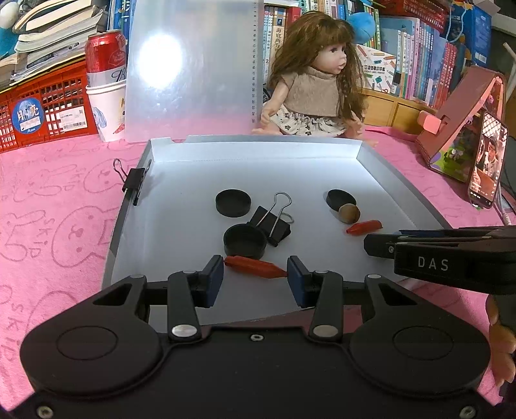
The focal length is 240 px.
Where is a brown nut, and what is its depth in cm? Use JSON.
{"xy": [349, 213], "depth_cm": 21.9}
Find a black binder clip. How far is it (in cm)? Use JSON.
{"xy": [270, 226], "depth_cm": 19.7}
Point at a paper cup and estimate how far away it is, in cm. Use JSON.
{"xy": [107, 112], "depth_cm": 30.0}
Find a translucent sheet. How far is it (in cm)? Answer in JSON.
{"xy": [189, 71], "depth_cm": 32.6}
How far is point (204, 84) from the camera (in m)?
0.338
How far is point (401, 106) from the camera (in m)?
0.463
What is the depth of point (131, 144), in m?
0.325
